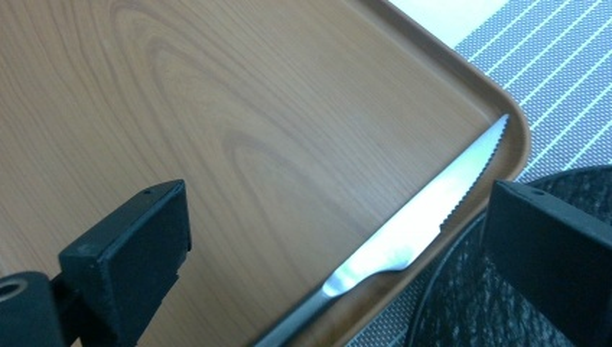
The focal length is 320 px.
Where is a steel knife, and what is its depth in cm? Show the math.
Position in the image: (426, 217)
Edge pixels: (378, 228), (410, 263)
Size in the image = sqrt((410 - 378)**2 + (263 - 228)**2) = 47 px
Actual size ~ 2.2 cm
Depth = focal length * actual size / size in the image = 320 * 2.2 / 47 = 15.0 cm
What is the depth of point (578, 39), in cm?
18.4
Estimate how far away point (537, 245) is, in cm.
7.6
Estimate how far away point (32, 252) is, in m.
0.166
